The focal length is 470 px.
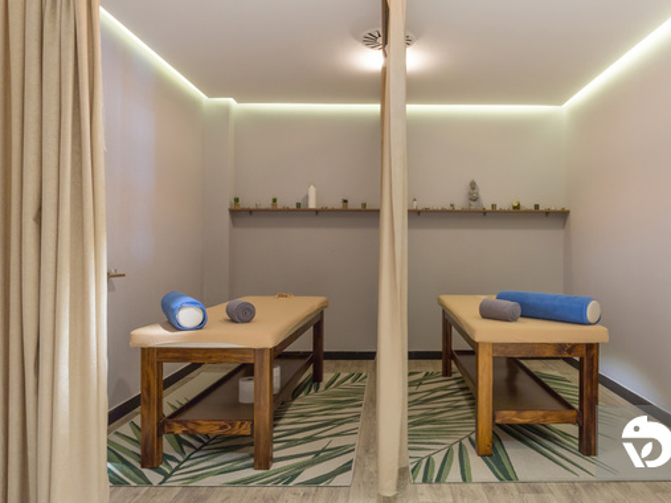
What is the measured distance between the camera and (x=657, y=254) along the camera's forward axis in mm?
2693

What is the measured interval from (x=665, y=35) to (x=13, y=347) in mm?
3502

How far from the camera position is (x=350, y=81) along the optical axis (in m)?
3.69

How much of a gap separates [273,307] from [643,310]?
2372 mm

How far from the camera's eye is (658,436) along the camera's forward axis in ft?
7.86

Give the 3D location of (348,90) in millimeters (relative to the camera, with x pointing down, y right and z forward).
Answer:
(-1341, 120, 3923)

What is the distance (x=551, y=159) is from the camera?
14.0 ft

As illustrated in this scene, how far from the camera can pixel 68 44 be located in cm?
161

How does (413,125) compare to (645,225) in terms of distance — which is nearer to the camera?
(645,225)

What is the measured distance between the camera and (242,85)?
391 cm

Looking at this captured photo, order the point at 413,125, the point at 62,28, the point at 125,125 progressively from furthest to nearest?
the point at 413,125 > the point at 125,125 > the point at 62,28

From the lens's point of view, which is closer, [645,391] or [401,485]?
[401,485]

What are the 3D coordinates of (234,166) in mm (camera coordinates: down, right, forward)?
(-811, -936, 4588)

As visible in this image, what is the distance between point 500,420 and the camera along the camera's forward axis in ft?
7.25

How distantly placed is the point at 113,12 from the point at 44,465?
91.7 inches

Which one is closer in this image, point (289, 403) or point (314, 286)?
point (289, 403)

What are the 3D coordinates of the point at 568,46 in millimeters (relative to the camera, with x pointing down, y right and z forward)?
(-1309, 1490, 2857)

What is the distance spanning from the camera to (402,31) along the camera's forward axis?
186cm

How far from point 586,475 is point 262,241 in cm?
331

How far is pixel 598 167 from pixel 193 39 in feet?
10.0

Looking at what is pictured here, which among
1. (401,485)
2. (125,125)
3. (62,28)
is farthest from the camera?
(125,125)

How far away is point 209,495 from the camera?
1.99 m

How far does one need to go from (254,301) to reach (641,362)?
261 centimetres
